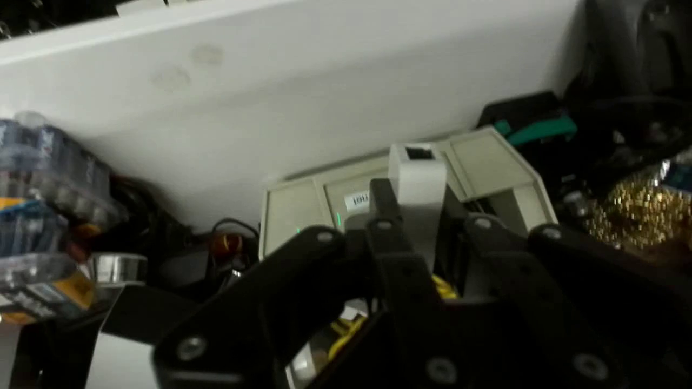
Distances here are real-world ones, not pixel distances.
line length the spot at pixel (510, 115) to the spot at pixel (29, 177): 0.361 meters
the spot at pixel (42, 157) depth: 0.259 meters
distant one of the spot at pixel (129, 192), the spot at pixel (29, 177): the spot at pixel (129, 192)
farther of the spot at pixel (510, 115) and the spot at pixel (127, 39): the spot at pixel (510, 115)
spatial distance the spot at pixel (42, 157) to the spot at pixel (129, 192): 0.080 meters
